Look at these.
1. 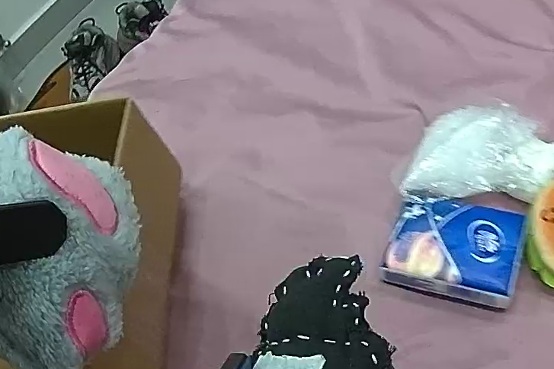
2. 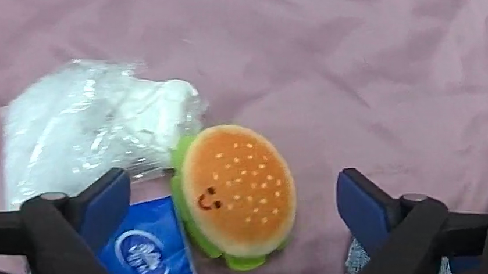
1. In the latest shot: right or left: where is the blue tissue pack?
left
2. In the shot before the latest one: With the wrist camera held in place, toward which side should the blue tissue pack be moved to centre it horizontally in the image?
left
